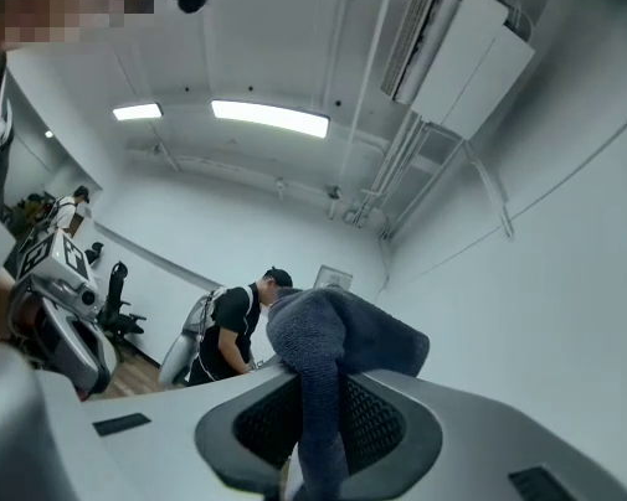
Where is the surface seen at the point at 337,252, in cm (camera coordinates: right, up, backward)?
(33.6, -2.4, -265.6)

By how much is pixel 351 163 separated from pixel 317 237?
1124 mm

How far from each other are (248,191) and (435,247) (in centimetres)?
276.6

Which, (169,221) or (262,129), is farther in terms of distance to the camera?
(169,221)

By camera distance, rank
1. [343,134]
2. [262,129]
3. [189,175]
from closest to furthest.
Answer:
[343,134] < [262,129] < [189,175]

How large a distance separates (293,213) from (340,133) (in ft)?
4.412

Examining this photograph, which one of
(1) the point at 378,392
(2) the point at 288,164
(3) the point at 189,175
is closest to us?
(1) the point at 378,392

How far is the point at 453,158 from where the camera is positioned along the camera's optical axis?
4.712 ft

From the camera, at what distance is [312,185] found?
2603mm

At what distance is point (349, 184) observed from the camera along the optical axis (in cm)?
255.2

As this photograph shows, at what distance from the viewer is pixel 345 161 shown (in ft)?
6.312

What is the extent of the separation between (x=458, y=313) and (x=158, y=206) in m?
4.271

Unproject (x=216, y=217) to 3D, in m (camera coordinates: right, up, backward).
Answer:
(-1.500, 0.530, -2.741)

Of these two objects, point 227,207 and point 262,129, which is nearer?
point 262,129

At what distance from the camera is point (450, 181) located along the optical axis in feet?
5.144

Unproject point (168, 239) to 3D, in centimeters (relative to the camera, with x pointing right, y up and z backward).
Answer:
(-228.6, 21.1, -255.4)

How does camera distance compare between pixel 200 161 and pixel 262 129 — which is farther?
pixel 200 161

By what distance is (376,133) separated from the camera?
1.809m

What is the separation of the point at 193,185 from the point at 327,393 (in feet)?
12.509

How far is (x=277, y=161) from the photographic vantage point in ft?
8.718

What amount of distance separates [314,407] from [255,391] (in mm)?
37

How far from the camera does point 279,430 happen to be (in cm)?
6.9

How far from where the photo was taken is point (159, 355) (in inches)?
76.47
